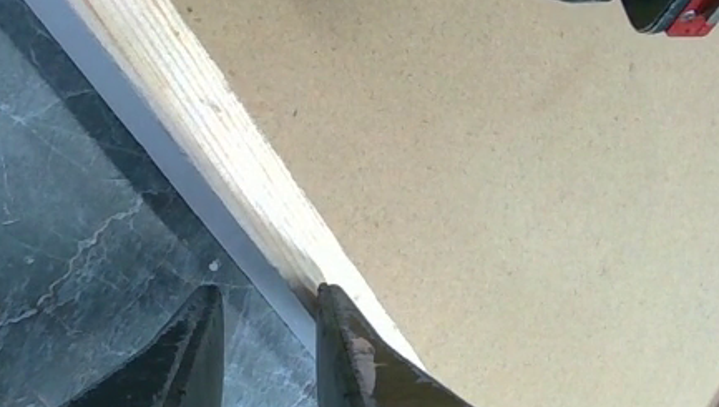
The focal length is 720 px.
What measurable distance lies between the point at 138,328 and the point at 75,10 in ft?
0.223

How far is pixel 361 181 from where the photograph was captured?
166mm

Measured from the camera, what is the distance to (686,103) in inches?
9.96

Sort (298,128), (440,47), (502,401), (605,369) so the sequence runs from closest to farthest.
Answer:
(298,128), (440,47), (502,401), (605,369)

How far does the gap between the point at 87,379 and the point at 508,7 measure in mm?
135

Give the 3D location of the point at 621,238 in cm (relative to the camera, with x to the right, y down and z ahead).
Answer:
(8.4, 1.1, 24.3)

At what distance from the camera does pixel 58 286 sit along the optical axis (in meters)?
0.133

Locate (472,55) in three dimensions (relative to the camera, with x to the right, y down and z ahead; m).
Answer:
(0.027, -0.037, 0.183)

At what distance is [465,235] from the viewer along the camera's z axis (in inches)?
7.60

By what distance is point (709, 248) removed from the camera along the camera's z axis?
28.5 centimetres

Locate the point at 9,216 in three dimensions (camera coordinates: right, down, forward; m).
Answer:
(-0.064, 0.002, 0.125)

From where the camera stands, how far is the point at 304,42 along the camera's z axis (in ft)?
0.492

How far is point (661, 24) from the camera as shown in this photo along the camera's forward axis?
11.8 centimetres

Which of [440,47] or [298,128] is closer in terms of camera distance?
[298,128]

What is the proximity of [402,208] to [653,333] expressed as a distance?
0.455 ft

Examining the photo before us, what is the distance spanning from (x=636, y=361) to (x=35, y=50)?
0.226 meters

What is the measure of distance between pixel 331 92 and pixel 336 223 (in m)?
0.029

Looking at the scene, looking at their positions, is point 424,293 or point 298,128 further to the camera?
point 424,293

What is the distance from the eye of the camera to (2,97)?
120 millimetres

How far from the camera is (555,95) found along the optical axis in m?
0.206

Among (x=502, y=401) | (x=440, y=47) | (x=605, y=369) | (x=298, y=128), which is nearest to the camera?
(x=298, y=128)

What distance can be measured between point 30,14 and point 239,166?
46mm
